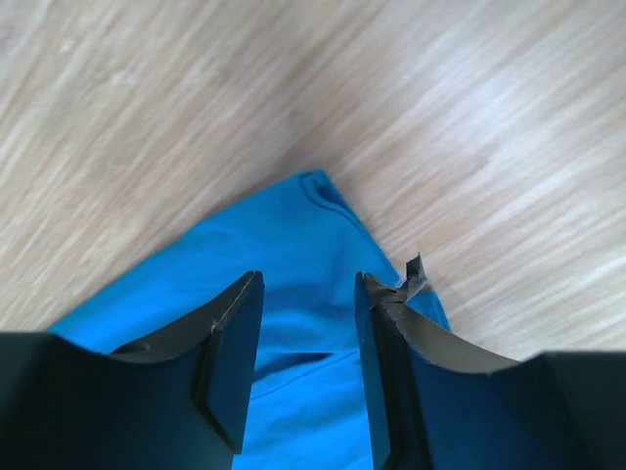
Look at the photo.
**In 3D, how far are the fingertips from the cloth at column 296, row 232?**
Approx. 4.3 centimetres.

